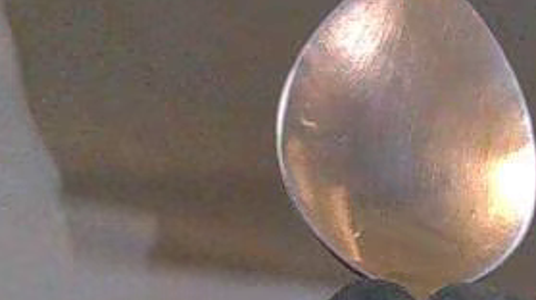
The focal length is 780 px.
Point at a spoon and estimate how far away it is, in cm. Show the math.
Pixel: (408, 154)
Edges: (326, 18), (492, 268)
Span in the image = sqrt((492 - 326)**2 + (268 - 18)**2) = 300 px
Physical span ~ 5.1 cm
Distance = focal length * physical span / span in the image = 780 * 5.1 / 300 = 13.3 cm
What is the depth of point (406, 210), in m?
0.126
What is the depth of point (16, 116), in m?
0.322
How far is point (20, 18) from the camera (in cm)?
28.9
